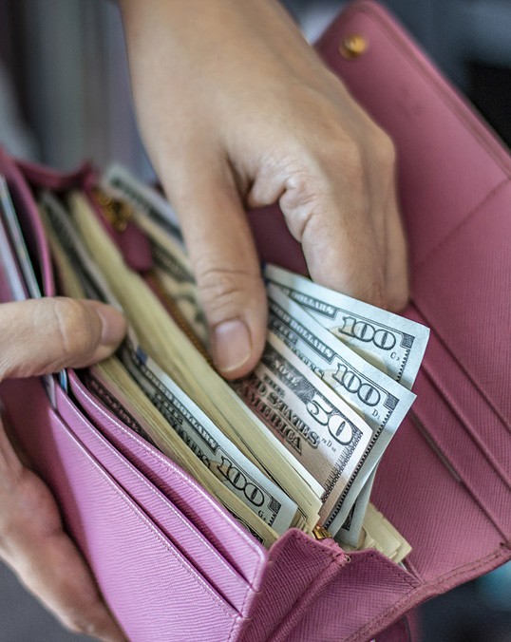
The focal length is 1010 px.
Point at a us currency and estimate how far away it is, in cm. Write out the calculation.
Position in the image: (178, 398)
Opposite edges: (41, 201), (280, 529)
Span in the image = √((280 − 41)² + (529 − 201)²) = 406 px
Actual span ≈ 13.5 cm
Distance from the camera = focal length × actual span / span in the image = 1010 × 13.5 / 406 = 33.6 cm
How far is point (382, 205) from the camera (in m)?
0.369
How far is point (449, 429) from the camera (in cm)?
34.4
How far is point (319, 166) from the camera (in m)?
0.355
